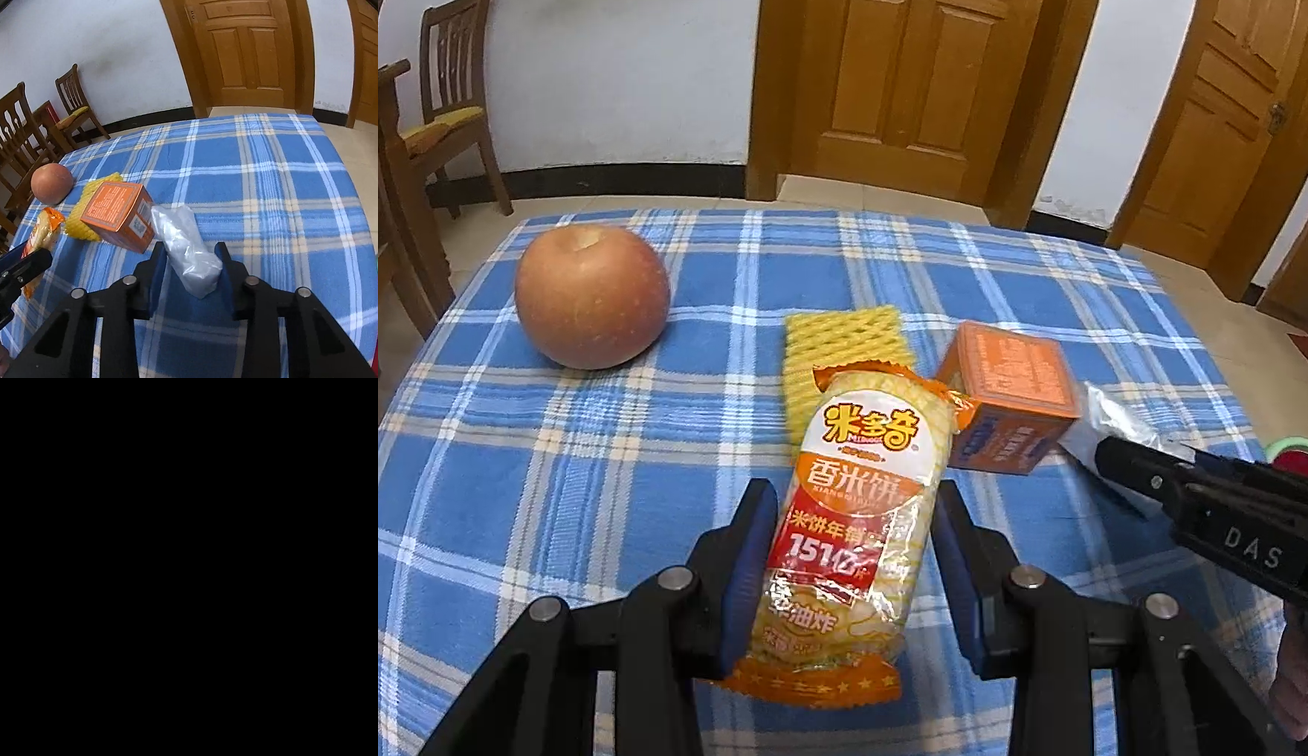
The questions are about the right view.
nearer item, the rice cracker packet at pixel (857, 516) vs the blue plaid bench at pixel (566, 477): rice cracker packet
nearer item, the point at (1007, 58) vs the point at (891, 414): point at (891, 414)
nearer item, the point at (1148, 36) vs the point at (496, 443): point at (496, 443)
